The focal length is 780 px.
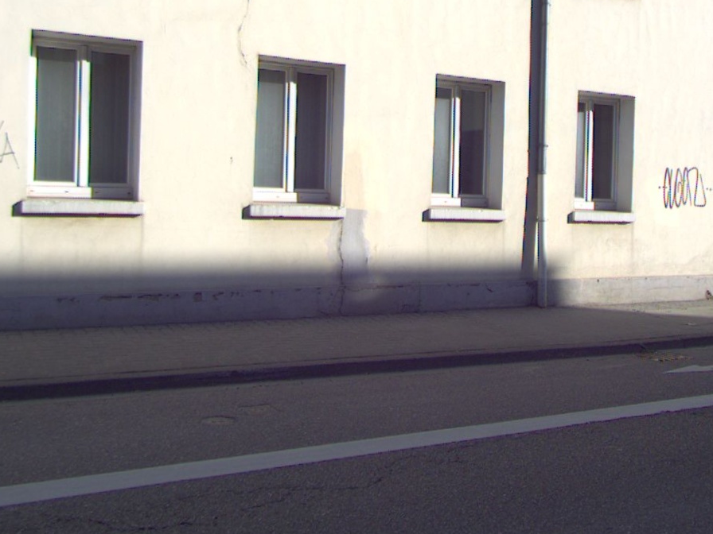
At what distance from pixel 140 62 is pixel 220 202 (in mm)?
1566

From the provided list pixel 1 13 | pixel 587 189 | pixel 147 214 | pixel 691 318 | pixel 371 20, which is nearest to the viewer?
pixel 1 13

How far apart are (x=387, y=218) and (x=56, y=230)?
3.57 m

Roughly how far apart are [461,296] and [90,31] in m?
5.07

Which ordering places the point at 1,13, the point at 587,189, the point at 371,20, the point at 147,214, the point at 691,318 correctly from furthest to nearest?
the point at 587,189 → the point at 691,318 → the point at 371,20 → the point at 147,214 → the point at 1,13

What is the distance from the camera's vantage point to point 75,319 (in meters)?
7.63

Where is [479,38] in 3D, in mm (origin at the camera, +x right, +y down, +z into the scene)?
(1511, -2698, 9394)

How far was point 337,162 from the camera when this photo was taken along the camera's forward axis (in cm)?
874

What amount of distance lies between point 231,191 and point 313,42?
1.84m

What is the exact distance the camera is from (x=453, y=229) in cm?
949

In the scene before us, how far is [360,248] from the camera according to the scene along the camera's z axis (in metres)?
8.96

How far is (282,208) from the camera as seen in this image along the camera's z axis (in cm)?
843

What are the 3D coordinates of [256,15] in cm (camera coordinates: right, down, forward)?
(-105, -255, 811)

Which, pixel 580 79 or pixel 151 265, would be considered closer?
pixel 151 265

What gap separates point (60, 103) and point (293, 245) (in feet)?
9.02

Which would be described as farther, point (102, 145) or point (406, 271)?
point (406, 271)

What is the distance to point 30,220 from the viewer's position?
7.39 meters

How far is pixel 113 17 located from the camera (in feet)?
24.7

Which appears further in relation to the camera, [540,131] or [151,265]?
[540,131]

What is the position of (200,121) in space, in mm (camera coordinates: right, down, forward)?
(-1602, -1437, 7993)

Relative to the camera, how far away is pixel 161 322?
7.98 meters

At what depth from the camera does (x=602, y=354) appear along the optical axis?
8049 millimetres

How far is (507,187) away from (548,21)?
7.10ft
